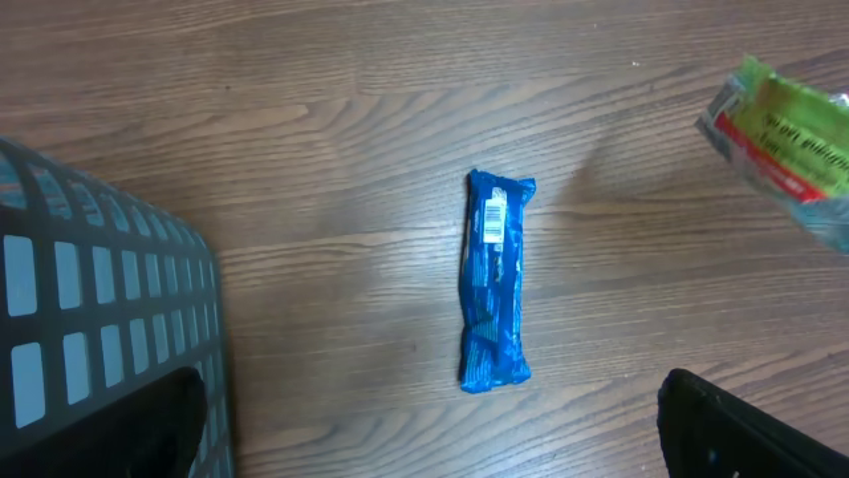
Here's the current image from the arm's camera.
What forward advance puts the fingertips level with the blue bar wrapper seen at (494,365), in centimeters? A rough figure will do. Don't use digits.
Twenty-one centimetres.
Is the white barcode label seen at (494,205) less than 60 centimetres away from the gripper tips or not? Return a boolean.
True
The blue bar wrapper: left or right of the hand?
Right.
